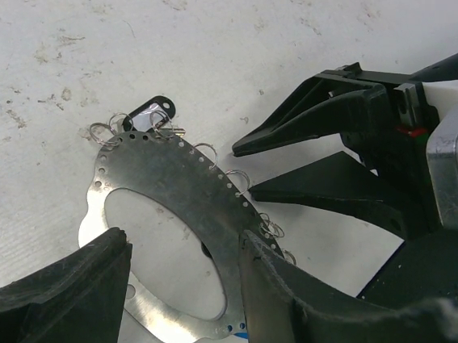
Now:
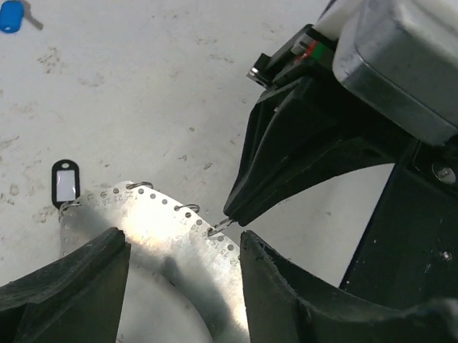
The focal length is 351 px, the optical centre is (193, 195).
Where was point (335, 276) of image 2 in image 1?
[354, 288]
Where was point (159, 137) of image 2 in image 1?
[227, 89]
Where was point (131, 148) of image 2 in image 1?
[196, 91]
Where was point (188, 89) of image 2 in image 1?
[269, 48]
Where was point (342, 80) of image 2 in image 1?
moved
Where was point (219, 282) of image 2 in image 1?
hidden
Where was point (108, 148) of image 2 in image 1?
[173, 82]
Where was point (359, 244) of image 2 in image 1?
[384, 264]
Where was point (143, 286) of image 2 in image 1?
[172, 238]
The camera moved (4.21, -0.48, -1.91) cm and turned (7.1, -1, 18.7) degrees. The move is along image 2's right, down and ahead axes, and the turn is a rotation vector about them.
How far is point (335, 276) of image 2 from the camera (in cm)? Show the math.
Same point in image 1: (354, 288)
Lens distortion: small
Without the rotation = (354, 288) rotated by (-7.1, 1, -18.7) degrees = (396, 276)
Parallax in x = 396 - 335 = 61 px
Pixels from centre = 396 - 193 = 203 px
Depth = (focal length × move right - pixels from centre × move ahead) / parallax = (351 × 4.21 - 203 × (-1.91)) / 61 = (1477.71 - (-387.73)) / 61 = 1865.44 / 61 = 30.6 cm
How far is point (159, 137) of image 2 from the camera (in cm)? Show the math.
Same point in image 1: (227, 89)
Lens distortion: small
Without the rotation = (227, 89) rotated by (-7.1, 1, -18.7) degrees = (204, 128)
Parallax in x = 204 - 159 = 45 px
Pixels from centre = 204 - 193 = 11 px
Depth = (focal length × move right - pixels from centre × move ahead) / parallax = (351 × 4.21 - 11 × (-1.91)) / 45 = (1477.71 - (-21.01)) / 45 = 1498.72 / 45 = 33.3 cm
